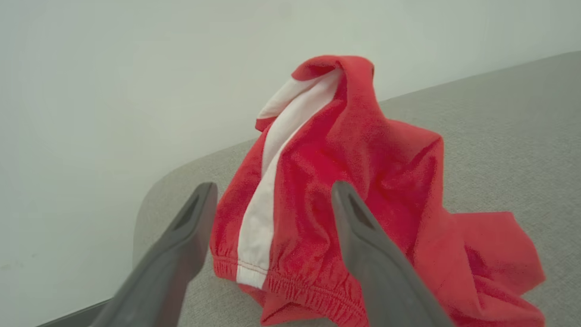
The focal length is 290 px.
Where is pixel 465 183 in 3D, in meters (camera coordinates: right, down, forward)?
(0.157, 0.018, 0.259)

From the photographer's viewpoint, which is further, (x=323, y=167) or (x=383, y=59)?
(x=383, y=59)

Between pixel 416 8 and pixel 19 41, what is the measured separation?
0.564m

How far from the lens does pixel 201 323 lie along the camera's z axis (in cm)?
19.8

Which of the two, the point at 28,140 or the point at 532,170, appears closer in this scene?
the point at 532,170

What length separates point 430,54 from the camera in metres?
0.546

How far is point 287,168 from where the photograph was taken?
155 millimetres

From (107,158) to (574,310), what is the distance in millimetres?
540

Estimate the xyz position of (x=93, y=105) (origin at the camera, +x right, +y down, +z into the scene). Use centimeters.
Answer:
(-27.2, -8.1, 39.8)

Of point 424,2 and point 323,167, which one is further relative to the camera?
point 424,2

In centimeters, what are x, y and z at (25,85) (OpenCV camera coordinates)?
(-33.6, -10.0, 35.8)

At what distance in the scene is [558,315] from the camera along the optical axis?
0.162 meters

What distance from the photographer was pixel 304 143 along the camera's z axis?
153 mm

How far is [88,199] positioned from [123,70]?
0.222 meters

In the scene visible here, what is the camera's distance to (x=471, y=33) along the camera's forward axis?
554 millimetres

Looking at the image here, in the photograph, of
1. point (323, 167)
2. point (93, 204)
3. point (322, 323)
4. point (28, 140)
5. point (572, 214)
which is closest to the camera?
point (323, 167)

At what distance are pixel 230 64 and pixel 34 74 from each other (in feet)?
0.822

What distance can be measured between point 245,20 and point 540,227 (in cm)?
40.8

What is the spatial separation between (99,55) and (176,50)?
96 millimetres

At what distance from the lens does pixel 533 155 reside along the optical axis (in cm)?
28.2

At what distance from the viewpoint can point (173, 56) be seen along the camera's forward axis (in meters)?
0.407

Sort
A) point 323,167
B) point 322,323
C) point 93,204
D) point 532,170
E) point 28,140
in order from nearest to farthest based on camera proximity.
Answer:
1. point 323,167
2. point 322,323
3. point 532,170
4. point 28,140
5. point 93,204

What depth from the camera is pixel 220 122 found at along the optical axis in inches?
18.85
